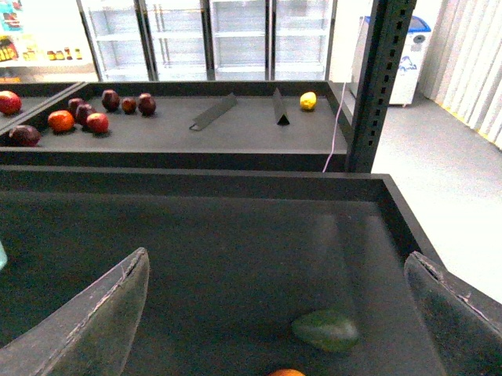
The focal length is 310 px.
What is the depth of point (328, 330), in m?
0.456
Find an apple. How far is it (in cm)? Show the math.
Pixel: (11, 103)
Endpoints: (10, 92), (10, 114)
Span in pixels = 114 − 92 = 22 px
Actual span ≈ 10.0 cm
Depth = focal length × actual span / span in pixels = 310 × 10.0 / 22 = 140.9 cm
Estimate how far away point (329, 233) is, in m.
0.706
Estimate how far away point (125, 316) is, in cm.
8.3
